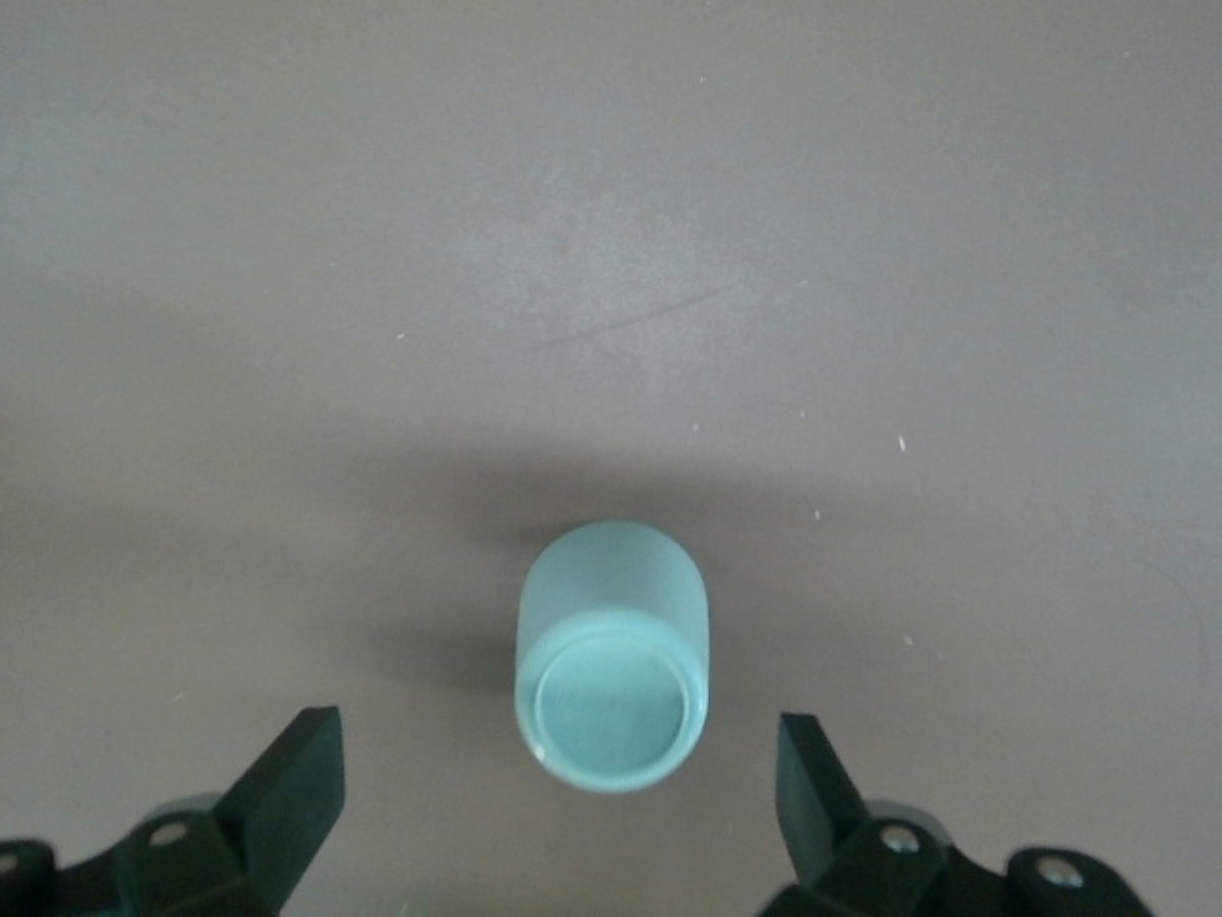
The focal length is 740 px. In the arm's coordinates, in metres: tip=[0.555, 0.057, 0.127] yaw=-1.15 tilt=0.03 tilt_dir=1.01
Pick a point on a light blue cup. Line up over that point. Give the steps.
Light blue cup: pixel (613, 619)
Spot straight below the gripper: (578, 656)
Offset right in the picture ≈ 0.010 m
Offset up in the picture ≈ 0.010 m
Picture right, in the arm's axes = (cos(yaw), sin(yaw)) = (cos(-1.15), sin(-1.15)) = (0.408, -0.913)
Picture up, in the arm's axes = (-sin(yaw), cos(yaw)) = (0.913, 0.408)
Move = offset right × picture right + offset up × picture up = 0.010 × (0.408, -0.913) + 0.010 × (0.913, 0.408) = (0.013, -0.005) m
Goal = tip + move = (0.555, 0.057) + (0.013, -0.005) = (0.568, 0.052) m
Length of the move = √(0.013² + (-0.005)²) = 0.014 m
Already lined up (within 0.02 m)? 0.014 < 0.02, so yes
